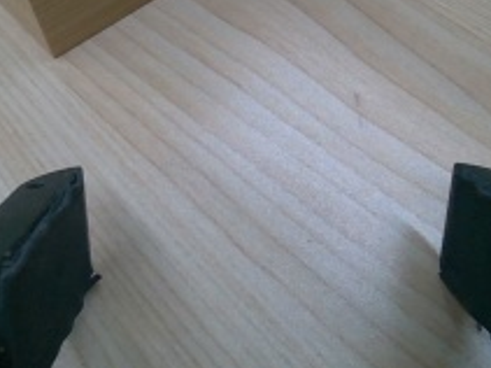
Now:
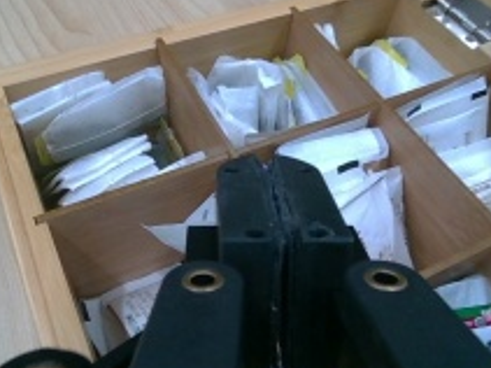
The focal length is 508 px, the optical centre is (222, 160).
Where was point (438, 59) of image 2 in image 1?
out of view
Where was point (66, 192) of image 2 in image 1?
out of view
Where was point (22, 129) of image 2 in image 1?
out of view
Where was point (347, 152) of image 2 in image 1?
out of view
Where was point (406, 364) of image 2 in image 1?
on the gripper
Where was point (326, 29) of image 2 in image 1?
out of view
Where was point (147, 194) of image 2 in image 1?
out of view
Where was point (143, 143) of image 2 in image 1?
out of view
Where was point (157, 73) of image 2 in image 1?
out of view
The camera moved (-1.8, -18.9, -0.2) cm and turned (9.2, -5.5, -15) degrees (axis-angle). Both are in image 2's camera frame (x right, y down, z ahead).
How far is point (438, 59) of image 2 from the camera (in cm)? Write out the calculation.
In image 1: out of view, so can't triangulate
Depth ≈ 25.8 cm
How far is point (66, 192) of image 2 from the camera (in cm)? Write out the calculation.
In image 1: out of view, so can't triangulate
Depth ≈ 20.2 cm
